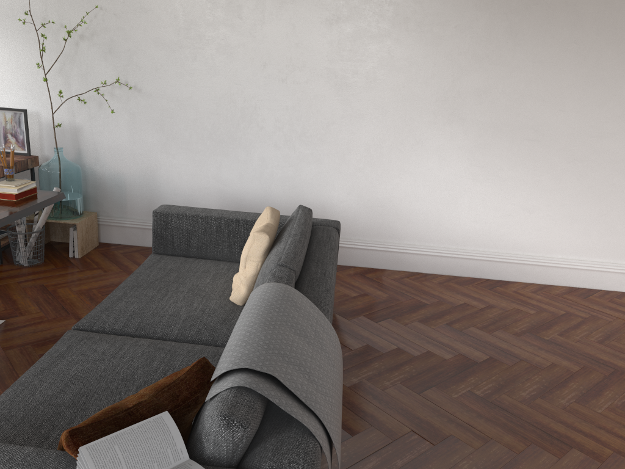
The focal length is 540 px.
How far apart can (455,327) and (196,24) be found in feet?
9.80

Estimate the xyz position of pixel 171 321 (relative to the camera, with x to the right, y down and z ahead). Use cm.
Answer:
(-69, 37, 265)

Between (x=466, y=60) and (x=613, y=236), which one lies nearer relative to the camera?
(x=466, y=60)

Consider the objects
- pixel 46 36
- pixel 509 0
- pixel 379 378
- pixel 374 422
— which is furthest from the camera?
pixel 46 36

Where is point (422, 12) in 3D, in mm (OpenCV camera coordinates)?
(826, -1752, 4057)

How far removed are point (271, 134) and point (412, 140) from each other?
1148mm

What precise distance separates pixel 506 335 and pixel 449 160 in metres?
1.51

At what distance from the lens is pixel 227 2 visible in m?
4.13

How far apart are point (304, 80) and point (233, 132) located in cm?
72

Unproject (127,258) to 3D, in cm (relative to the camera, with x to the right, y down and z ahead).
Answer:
(-153, 10, 447)

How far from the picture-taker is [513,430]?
2.65 m

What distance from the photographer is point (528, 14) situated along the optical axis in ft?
13.2

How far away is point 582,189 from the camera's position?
172 inches

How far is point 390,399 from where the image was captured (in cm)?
282

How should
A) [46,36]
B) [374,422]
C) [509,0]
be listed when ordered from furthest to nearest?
[46,36] > [509,0] > [374,422]

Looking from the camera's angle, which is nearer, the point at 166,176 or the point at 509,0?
the point at 509,0

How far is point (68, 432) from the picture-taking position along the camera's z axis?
131 centimetres

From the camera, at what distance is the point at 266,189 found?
4.56 metres

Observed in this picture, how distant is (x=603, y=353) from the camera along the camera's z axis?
11.5ft

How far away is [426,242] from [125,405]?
3508 millimetres

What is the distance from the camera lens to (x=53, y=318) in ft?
11.1

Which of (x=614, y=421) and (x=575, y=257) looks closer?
(x=614, y=421)

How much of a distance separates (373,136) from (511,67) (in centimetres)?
116
